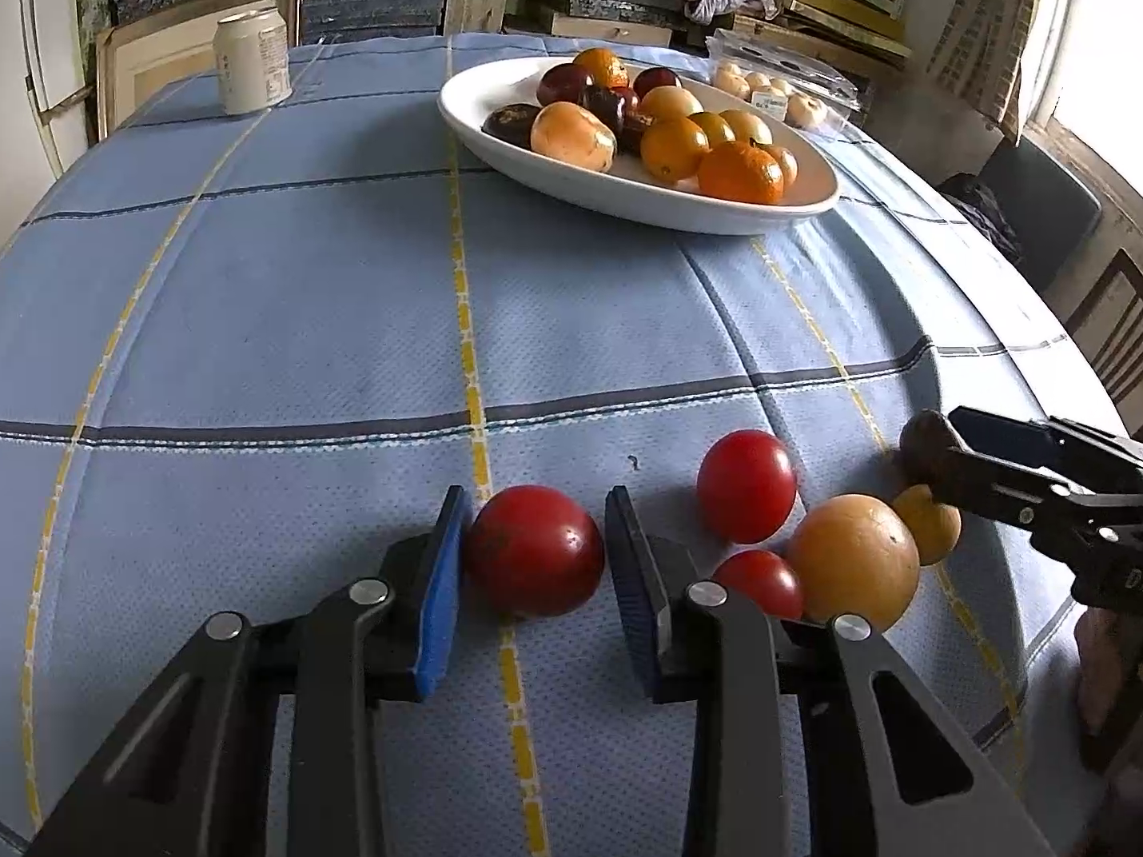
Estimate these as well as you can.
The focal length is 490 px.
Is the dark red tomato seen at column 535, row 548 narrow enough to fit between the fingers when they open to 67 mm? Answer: Yes
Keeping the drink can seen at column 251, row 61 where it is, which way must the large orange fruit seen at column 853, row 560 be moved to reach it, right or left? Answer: Left
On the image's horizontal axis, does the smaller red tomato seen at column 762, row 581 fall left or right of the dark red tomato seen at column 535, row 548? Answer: Right
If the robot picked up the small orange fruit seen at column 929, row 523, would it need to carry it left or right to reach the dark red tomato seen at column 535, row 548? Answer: Left
